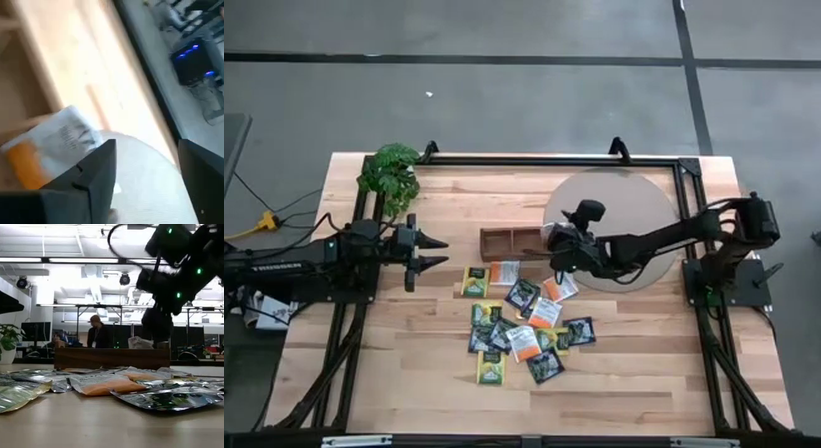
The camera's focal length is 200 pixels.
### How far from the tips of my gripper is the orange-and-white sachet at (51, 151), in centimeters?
Approx. 6.6 cm.

